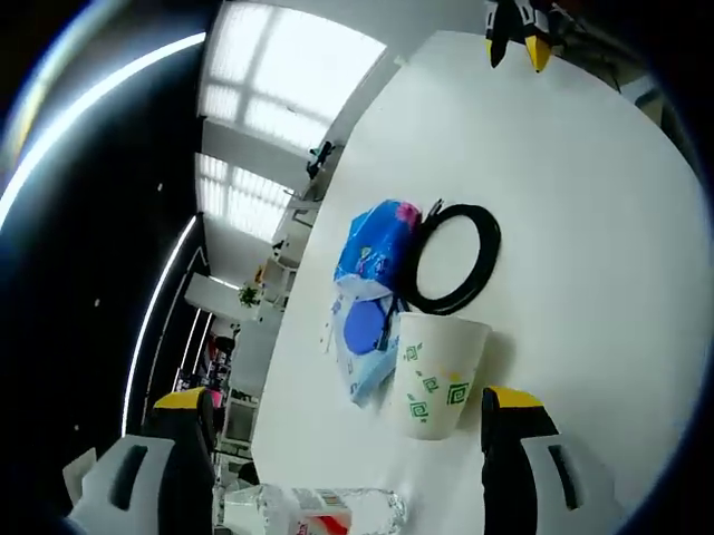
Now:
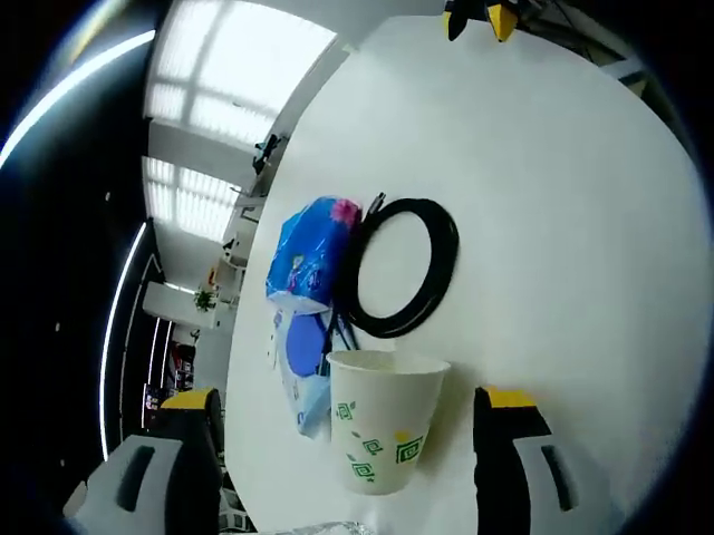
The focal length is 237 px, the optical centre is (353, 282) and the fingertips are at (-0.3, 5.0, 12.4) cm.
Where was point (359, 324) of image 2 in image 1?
[416, 304]
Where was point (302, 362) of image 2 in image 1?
[360, 341]
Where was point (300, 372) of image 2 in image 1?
[357, 350]
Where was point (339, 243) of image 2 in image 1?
[402, 240]
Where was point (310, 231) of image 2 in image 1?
[378, 227]
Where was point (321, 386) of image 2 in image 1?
[379, 358]
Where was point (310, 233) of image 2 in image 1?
[378, 229]
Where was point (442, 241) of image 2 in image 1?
[488, 240]
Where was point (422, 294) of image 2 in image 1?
[470, 280]
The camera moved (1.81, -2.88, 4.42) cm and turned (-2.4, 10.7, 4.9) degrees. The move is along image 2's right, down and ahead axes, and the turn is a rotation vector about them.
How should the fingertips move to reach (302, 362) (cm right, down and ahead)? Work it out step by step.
Match in image 1: (360, 341)
Lens distortion: too large to triangulate
Depth by eye ≈ 28.6 cm
Right of the camera ≈ -6.5 cm
Down from the camera ≈ 10.2 cm
From the fingertips = (right, down, depth) − fingertips = (-6.5, 10.2, 28.6) − (-0.3, 5.0, 12.4) = (-6.2, 5.2, 16.2) cm
Would closing now pinch that exact spot? no
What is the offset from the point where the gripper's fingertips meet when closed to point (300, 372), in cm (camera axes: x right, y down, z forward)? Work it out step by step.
Match in image 1: (357, 350)
Lens distortion: too large to triangulate
Depth by eye ≈ 28.3 cm
Right of the camera ≈ -6.8 cm
Down from the camera ≈ 11.5 cm
From the fingertips = (right, down, depth) − fingertips = (-6.8, 11.5, 28.3) − (-0.3, 5.0, 12.4) = (-6.5, 6.5, 15.9) cm
Would closing now pinch that exact spot? no
